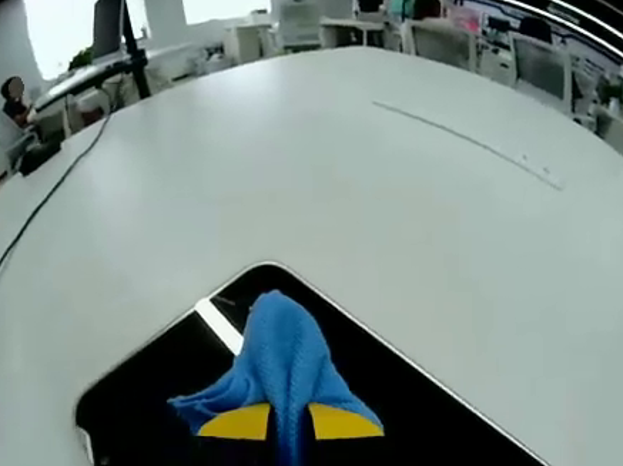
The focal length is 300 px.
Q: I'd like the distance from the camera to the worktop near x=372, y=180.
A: 25.8 centimetres
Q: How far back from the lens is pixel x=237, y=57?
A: 381.9 centimetres
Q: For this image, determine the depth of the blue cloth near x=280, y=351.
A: 11.3 centimetres
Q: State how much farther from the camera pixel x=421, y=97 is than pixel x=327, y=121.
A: 10.2 centimetres
